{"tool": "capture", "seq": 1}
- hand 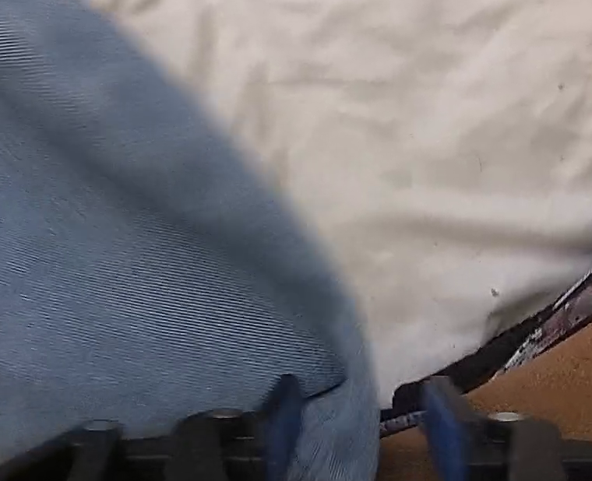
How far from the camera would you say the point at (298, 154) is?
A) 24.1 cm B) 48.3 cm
A
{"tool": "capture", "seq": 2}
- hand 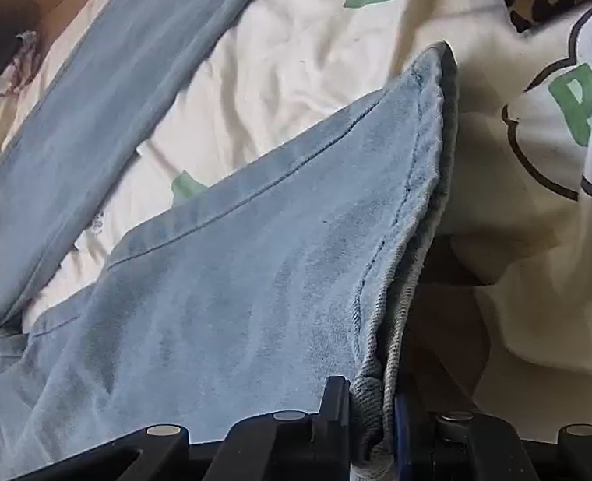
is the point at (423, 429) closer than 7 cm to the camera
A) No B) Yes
A
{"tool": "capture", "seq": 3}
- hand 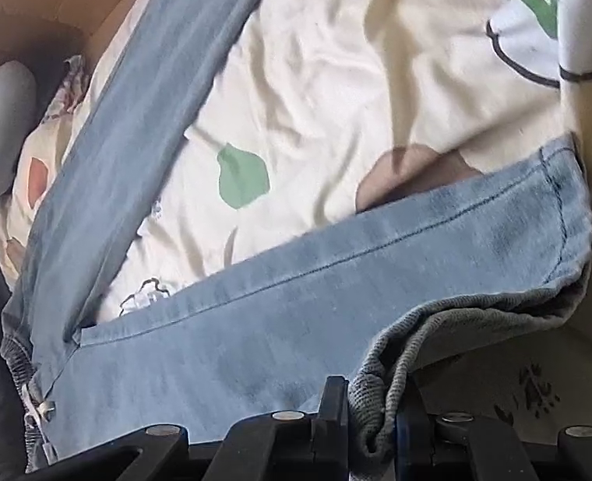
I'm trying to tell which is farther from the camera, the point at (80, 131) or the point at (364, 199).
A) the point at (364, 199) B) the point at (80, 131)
B
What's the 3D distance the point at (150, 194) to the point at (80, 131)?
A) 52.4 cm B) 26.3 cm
B
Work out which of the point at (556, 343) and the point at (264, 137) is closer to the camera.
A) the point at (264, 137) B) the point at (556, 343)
B
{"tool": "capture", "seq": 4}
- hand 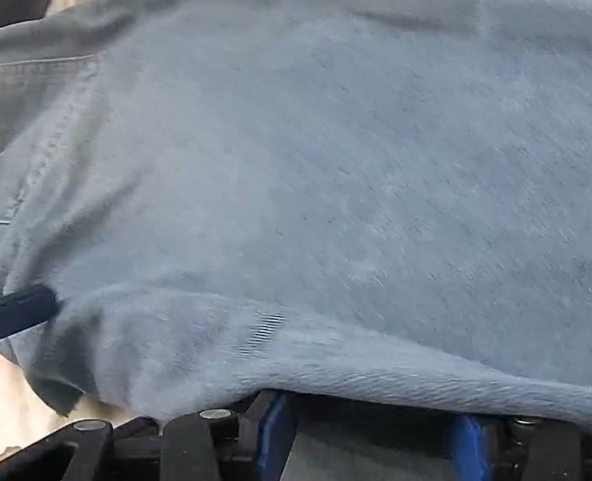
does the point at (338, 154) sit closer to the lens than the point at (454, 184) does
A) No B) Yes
A
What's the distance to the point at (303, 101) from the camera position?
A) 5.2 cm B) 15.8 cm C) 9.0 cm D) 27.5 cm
D
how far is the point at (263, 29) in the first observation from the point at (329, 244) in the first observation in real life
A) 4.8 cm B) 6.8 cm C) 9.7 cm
C
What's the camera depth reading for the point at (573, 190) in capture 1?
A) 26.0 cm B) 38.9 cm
A
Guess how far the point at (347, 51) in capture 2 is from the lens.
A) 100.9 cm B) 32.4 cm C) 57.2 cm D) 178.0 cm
B
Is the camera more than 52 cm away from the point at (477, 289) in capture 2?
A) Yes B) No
B
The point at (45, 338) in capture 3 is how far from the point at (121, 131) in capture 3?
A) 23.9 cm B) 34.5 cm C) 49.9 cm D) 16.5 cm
B
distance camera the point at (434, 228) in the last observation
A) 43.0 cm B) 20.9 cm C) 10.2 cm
B
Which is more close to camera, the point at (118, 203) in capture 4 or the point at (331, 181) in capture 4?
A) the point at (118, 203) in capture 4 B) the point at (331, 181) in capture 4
B
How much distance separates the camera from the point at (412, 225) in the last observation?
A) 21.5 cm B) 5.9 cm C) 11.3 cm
A
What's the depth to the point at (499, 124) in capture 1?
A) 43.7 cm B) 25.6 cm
B
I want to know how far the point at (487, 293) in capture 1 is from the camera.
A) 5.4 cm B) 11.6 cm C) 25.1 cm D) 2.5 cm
C
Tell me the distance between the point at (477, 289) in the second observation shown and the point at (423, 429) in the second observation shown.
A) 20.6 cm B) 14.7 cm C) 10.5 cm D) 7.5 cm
B
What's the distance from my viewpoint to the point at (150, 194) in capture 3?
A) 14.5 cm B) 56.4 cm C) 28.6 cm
B
